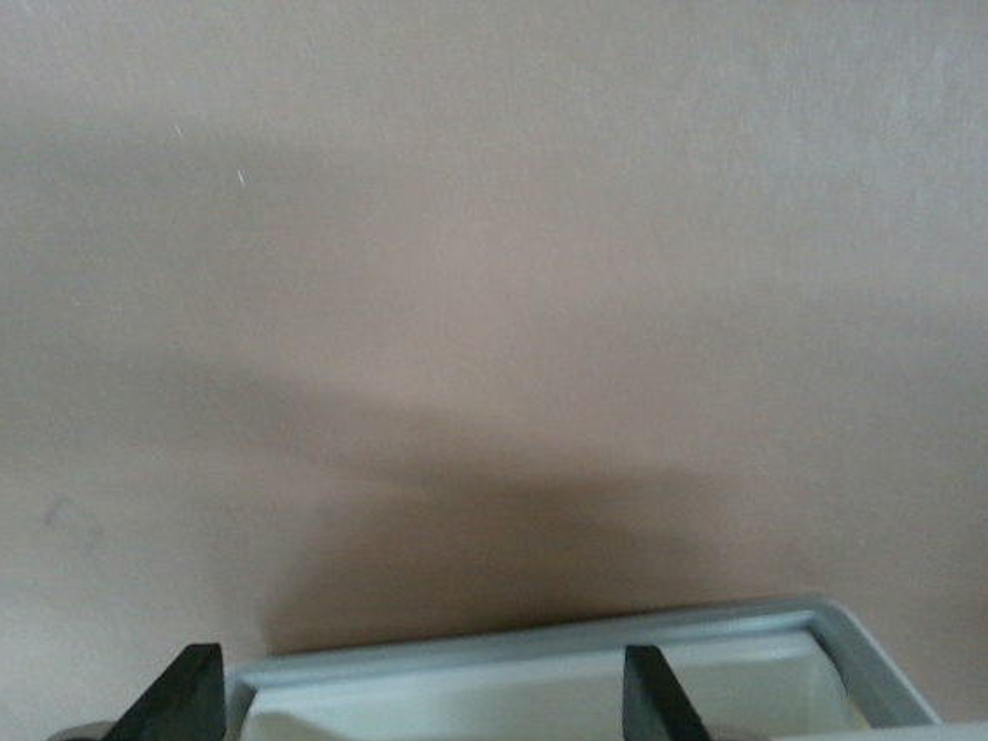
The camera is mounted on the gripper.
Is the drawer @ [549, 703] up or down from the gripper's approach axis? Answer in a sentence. To aim directly at the drawer @ [549, 703], the end effector must shift, in its own frame, down.
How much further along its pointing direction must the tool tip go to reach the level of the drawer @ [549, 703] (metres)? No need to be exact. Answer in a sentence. Along the gripper's pointing direction, the drawer @ [549, 703] lies ahead of the fingertips by 0.13 m.
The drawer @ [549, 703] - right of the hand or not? yes
